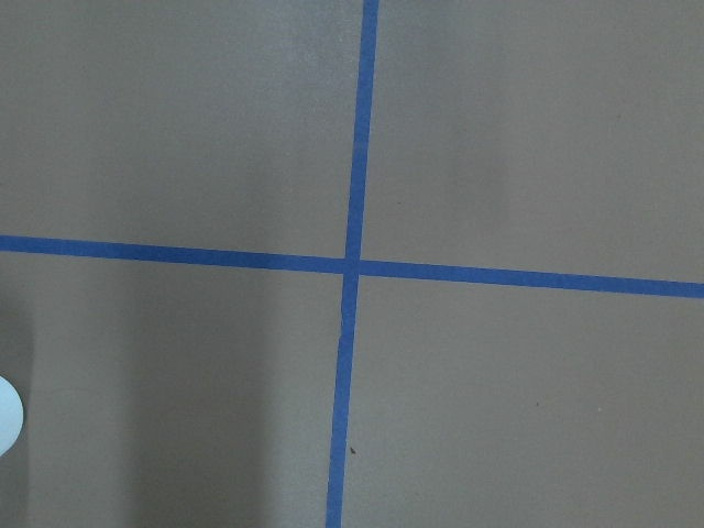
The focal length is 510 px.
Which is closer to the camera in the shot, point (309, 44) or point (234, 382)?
point (234, 382)

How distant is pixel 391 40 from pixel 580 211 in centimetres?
19.2

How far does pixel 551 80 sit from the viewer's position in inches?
15.27

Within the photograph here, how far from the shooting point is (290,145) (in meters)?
0.370

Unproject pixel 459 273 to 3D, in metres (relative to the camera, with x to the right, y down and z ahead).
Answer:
(0.077, 0.008, 0.364)

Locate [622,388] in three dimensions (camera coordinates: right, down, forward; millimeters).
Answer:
(193, 91, 362)

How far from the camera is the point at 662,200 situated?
1.253 feet

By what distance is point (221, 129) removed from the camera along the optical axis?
14.52 inches

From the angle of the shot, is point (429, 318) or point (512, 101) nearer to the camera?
point (429, 318)

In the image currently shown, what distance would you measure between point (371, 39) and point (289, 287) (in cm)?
19.8

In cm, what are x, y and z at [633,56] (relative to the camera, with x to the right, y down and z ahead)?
(21.8, -16.0, 39.3)

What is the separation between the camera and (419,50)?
38.5cm

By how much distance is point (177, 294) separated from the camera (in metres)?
0.351

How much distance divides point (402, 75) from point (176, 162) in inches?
7.02

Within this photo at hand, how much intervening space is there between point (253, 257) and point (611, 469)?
0.955ft

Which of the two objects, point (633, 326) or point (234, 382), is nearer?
point (234, 382)

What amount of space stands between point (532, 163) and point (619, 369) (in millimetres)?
162

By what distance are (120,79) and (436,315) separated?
0.285 m

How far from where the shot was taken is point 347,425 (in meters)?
0.347

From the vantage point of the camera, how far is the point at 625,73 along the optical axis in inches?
15.41

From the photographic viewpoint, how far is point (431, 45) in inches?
15.20
